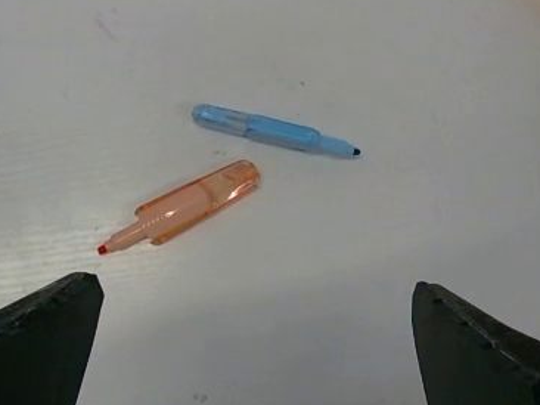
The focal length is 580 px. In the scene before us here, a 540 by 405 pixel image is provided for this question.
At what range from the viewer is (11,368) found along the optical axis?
10.2cm

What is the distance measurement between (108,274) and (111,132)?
92 mm

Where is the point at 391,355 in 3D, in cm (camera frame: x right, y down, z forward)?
(8.4, 10.5, 39.5)

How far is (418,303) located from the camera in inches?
5.67

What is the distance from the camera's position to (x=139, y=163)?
1.254ft

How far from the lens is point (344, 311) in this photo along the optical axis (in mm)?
393

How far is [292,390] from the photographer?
0.379 metres

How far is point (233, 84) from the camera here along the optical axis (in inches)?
15.82

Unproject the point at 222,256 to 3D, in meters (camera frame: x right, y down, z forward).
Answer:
(-0.032, 0.036, 0.383)

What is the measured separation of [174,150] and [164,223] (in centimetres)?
5.2

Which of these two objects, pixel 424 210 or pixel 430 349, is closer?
pixel 430 349

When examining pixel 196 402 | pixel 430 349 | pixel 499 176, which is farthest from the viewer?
pixel 499 176

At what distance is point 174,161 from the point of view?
15.22 inches

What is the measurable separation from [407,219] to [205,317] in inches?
6.18

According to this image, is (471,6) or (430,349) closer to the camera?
(430,349)

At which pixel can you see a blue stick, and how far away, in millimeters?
(272, 132), 384 millimeters

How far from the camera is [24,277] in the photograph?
0.359 m

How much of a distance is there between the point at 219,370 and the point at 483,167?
23.9 centimetres

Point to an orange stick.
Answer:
[183, 203]
